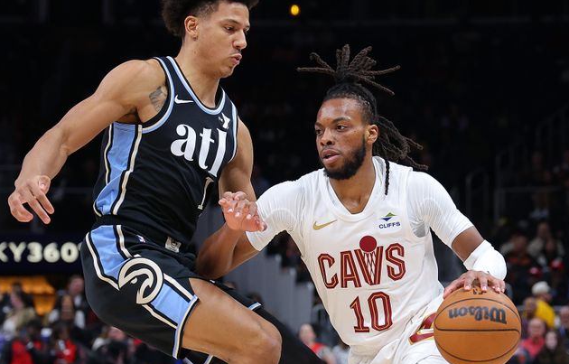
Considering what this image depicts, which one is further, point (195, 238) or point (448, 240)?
point (195, 238)

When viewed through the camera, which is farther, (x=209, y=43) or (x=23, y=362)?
(x=23, y=362)

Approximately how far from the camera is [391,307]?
6.38 meters

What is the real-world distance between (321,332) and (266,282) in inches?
126

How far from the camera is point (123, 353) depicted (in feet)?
46.4

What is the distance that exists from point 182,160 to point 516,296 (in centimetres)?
1022

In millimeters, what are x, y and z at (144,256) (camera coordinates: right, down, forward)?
(-657, 351, 5637)

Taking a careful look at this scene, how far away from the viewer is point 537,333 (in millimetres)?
14152

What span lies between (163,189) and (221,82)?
608 inches

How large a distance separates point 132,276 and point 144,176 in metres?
0.49

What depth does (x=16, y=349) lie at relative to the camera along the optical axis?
14.3 metres

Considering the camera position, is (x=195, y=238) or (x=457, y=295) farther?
(x=195, y=238)

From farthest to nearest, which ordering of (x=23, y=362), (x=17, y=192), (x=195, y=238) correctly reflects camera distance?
1. (x=195, y=238)
2. (x=23, y=362)
3. (x=17, y=192)

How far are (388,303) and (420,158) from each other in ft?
45.1

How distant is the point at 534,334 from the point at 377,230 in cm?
833

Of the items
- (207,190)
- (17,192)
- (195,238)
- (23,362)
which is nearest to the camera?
(17,192)

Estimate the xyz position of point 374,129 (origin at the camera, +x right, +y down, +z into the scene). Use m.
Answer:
(0.48, -0.28, 6.44)

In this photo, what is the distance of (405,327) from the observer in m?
6.38

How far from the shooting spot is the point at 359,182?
21.3 feet

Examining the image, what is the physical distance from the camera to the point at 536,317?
14.6m

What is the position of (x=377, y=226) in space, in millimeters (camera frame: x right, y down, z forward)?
(494, 234, 6365)

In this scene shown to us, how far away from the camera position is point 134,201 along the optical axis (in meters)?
5.76

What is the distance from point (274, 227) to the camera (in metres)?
6.56
